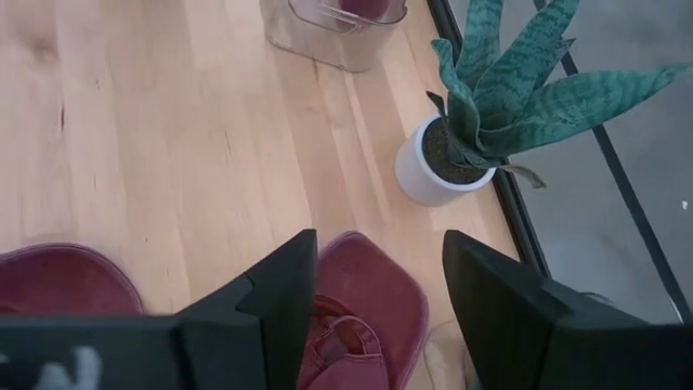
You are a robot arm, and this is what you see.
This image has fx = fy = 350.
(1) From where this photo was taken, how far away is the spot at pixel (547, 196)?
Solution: About 148.8 centimetres from the camera.
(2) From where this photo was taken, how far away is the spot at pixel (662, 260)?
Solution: About 151.6 centimetres from the camera.
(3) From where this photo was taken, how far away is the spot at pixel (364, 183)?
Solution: About 42.6 centimetres from the camera.
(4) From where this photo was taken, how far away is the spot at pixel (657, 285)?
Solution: About 148.2 centimetres from the camera.
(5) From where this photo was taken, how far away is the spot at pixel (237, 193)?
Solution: About 39.4 centimetres from the camera.
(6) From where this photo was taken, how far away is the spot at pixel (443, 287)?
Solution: About 41.1 centimetres from the camera.
